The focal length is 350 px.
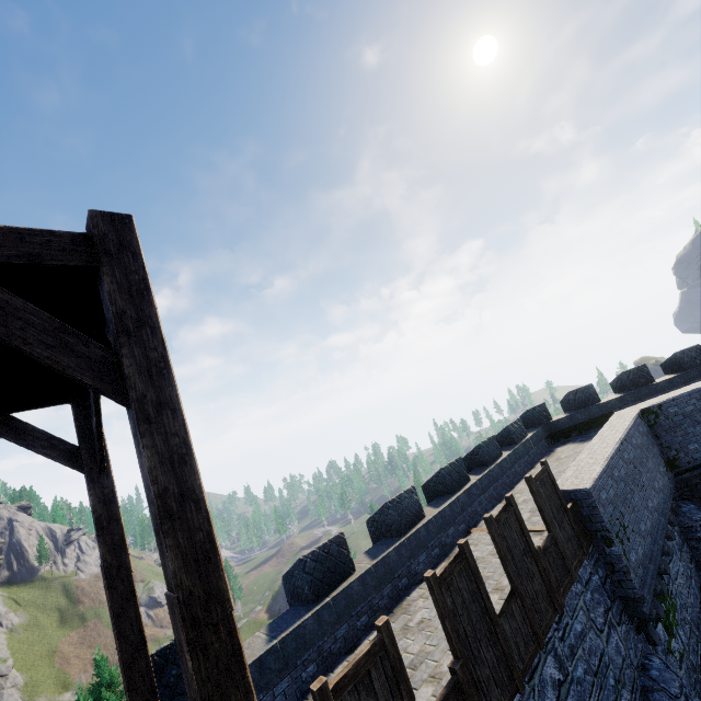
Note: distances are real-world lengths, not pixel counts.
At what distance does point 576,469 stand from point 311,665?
329 inches

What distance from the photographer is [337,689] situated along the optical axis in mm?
3736

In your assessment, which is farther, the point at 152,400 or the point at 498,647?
the point at 498,647

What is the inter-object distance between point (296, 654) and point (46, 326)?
7.55 m

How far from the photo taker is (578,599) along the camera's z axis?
23.9 feet

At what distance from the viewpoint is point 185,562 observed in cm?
237

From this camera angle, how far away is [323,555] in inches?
322

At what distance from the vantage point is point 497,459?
1427 centimetres

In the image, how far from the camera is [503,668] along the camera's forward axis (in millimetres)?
5273

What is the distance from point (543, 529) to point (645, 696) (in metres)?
3.36

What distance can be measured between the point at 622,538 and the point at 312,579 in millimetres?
7574

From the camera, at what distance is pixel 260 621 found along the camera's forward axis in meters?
72.7

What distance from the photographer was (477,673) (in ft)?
16.2

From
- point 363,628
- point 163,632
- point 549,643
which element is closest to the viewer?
point 549,643

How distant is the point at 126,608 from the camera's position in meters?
4.97

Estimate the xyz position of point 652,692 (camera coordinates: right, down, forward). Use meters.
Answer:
(6.36, 7.21, 7.38)

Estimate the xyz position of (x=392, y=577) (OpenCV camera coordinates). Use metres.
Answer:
(1.06, 5.70, 8.79)

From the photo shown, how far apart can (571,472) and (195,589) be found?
419 inches

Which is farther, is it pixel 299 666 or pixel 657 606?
pixel 657 606

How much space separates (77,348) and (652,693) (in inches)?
474

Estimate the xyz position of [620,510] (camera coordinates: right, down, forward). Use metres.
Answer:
(7.04, 4.18, 9.13)

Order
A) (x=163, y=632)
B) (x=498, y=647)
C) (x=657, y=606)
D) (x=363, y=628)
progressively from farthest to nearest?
(x=163, y=632) > (x=657, y=606) > (x=363, y=628) > (x=498, y=647)

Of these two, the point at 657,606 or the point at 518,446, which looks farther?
the point at 518,446
